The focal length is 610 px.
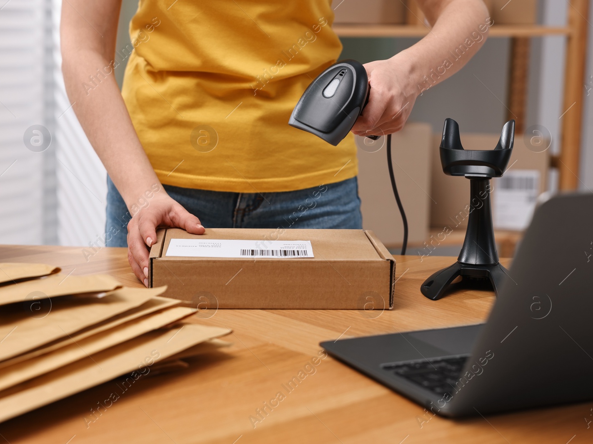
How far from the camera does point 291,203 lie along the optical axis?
1012mm

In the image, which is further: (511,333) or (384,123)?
(384,123)

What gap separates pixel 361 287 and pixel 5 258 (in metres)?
0.54

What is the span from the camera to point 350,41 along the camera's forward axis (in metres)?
2.32

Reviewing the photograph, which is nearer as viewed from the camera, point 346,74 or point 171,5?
point 346,74

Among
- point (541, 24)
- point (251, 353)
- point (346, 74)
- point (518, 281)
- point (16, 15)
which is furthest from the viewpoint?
point (541, 24)

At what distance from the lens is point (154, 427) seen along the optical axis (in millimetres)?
404

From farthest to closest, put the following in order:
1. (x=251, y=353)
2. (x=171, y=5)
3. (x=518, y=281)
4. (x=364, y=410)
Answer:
(x=171, y=5)
(x=251, y=353)
(x=364, y=410)
(x=518, y=281)

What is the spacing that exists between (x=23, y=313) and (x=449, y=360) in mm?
340

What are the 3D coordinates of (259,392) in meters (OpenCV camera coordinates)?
(-0.03, 0.13, 0.46)

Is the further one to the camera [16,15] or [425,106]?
[425,106]

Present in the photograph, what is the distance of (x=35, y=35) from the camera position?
2127 mm

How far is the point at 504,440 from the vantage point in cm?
40

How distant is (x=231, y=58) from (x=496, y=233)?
143 cm

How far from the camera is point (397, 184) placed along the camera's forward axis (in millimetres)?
2011

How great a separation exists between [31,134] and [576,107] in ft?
6.01

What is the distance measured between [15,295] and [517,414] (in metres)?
0.38

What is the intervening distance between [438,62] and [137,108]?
493 mm

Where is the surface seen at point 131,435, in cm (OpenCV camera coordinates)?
(-11, 14, 39)

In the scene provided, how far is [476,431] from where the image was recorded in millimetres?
407

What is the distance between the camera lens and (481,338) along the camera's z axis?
1.21 feet

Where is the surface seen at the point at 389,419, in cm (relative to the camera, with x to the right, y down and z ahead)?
(6, 14, 42)

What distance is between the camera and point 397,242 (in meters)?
2.05
